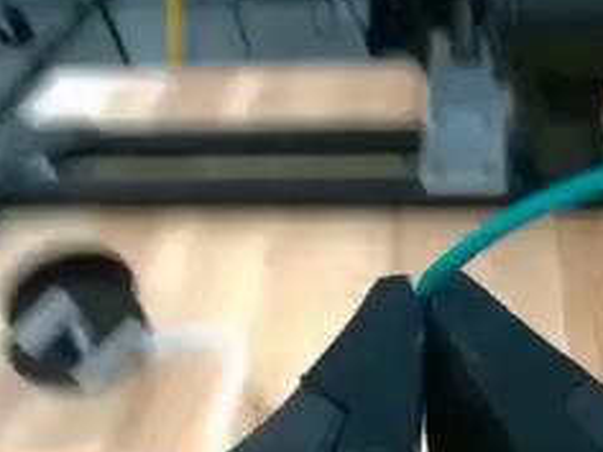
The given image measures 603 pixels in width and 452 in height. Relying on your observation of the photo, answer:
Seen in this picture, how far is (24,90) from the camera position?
89.54 inches

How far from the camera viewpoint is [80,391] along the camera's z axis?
1.428 feet

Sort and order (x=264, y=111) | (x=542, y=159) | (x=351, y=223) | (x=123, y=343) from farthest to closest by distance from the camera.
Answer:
(x=264, y=111), (x=351, y=223), (x=542, y=159), (x=123, y=343)

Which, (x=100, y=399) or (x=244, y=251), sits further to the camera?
(x=244, y=251)

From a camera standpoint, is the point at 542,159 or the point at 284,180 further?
the point at 284,180

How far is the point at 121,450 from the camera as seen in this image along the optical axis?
40.3 cm

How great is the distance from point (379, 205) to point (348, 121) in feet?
0.309

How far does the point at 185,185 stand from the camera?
0.536 m

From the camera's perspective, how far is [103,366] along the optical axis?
0.428m

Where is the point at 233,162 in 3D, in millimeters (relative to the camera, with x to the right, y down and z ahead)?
(-44, -43, 557)

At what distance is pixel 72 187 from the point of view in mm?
549

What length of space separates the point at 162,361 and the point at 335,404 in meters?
0.387

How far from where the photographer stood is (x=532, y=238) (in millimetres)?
473

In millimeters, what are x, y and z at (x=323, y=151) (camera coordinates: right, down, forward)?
(15, -50, 548)

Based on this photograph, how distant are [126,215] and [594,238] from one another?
0.291m

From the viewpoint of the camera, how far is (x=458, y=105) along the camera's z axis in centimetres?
54.3

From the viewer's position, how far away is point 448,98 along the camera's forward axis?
551 millimetres

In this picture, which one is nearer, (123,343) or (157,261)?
(123,343)

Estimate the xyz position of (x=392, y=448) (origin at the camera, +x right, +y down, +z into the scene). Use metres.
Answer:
(0.007, 0.016, 0.062)

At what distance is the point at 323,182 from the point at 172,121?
0.508ft

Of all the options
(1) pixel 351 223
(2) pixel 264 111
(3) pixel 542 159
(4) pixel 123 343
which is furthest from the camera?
(2) pixel 264 111

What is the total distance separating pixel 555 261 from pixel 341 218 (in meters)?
0.131

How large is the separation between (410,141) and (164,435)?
242mm
